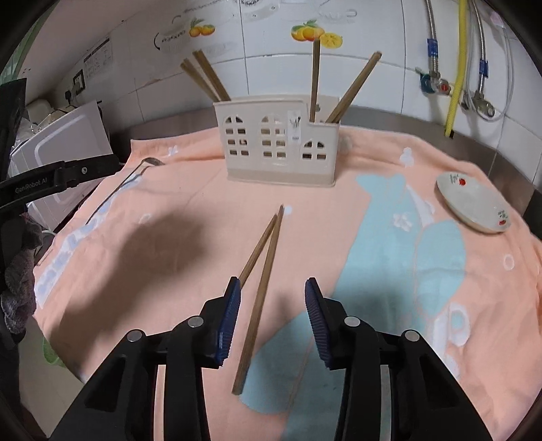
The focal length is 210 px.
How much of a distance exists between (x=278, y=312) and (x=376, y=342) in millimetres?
129

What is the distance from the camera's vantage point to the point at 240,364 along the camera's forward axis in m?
0.148

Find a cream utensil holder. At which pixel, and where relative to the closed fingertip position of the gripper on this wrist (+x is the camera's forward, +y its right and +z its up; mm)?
(279,144), offset (165, 13, 165)

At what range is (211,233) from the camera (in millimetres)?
266

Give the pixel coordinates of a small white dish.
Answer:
[474, 207]

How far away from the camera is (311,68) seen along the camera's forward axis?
1.031ft

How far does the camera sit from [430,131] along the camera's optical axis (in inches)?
12.01

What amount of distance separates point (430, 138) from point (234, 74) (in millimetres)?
442

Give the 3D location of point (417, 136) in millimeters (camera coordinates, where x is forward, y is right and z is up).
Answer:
(324, 309, 196)

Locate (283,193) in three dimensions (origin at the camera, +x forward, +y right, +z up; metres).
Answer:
(0.323, 0.020, 0.059)

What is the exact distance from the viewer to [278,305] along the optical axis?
188 mm

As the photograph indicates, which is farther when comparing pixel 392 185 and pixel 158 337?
pixel 392 185

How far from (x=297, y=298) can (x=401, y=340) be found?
0.439 feet

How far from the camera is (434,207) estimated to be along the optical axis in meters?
0.276

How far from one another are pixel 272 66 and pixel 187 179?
0.951ft

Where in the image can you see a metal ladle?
(152,161)

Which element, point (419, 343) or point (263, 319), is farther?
point (263, 319)

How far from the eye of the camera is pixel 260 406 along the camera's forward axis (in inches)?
4.72

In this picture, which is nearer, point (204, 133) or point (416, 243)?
point (416, 243)

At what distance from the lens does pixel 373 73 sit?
0.939 feet

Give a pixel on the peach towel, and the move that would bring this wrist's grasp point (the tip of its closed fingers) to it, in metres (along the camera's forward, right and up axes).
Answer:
[190,204], offset (0.188, -0.130, 0.079)
